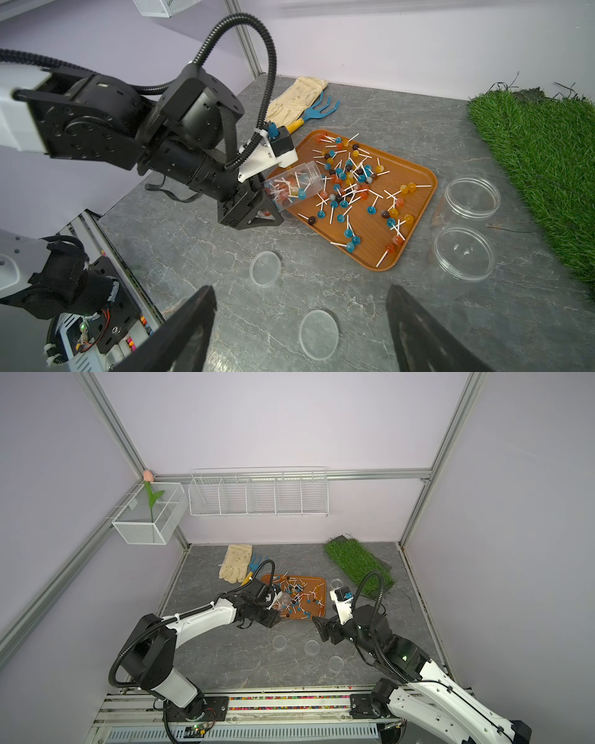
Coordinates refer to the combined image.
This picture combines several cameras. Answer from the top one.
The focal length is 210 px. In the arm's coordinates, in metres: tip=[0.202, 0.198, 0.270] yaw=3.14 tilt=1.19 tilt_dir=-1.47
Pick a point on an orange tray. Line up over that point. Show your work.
Orange tray: pixel (421, 199)
Spot straight below the gripper: (344, 349)
Error right in the picture ~ 0.166 m
Error up in the picture ~ 0.202 m
Picture right, in the arm's axes = (cos(yaw), sin(yaw)) = (cos(3.14), sin(3.14)) = (-1.000, 0.002)
Picture up, in the arm's axes = (-sin(yaw), cos(yaw)) = (-0.002, -1.000)
Move = error right * picture right + error up * picture up = 0.166 * (-1.000, 0.002) + 0.202 * (-0.002, -1.000) = (-0.166, -0.202) m
New position = tip + move = (0.202, 0.198) + (-0.166, -0.202) = (0.036, -0.004) m
Length of the move = sqrt((-0.166)**2 + (-0.202)**2) = 0.261 m
Lined up already (within 0.02 m)? 0.261 >= 0.02, so no
